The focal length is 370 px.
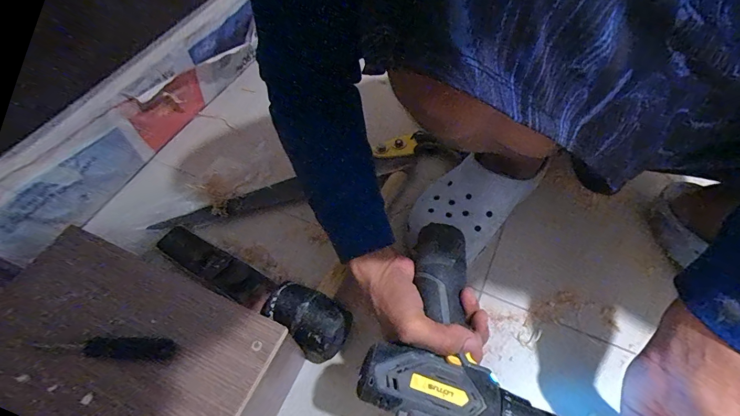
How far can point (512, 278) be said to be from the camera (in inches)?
19.50

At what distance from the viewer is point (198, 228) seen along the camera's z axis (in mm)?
546

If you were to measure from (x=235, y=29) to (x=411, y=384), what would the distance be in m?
0.712

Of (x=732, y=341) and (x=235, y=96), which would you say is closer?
(x=732, y=341)

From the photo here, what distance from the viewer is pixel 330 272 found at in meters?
0.472

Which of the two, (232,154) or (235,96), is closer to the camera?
(232,154)

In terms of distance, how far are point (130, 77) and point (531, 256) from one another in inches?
25.61

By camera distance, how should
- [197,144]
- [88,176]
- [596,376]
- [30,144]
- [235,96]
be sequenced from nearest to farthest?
1. [596,376]
2. [30,144]
3. [88,176]
4. [197,144]
5. [235,96]

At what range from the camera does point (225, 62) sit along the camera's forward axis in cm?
70.3

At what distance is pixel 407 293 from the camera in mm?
347

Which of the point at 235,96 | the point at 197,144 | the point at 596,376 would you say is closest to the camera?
the point at 596,376

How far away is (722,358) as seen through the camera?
0.908 feet

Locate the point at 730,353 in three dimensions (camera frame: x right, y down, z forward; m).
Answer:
(0.265, 0.107, 0.275)

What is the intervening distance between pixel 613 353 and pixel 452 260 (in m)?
0.239

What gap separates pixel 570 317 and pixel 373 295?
0.891 feet

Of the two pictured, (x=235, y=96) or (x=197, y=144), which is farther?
(x=235, y=96)

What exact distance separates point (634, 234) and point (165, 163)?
2.430ft

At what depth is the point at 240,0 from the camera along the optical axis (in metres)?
0.713

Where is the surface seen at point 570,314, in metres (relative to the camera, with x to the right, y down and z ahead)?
(0.248, 0.132, 0.462)

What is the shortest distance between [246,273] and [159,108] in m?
0.333

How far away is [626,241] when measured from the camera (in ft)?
1.685

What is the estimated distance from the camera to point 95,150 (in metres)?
0.558

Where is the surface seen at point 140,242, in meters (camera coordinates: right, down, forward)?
(-0.312, 0.047, 0.508)
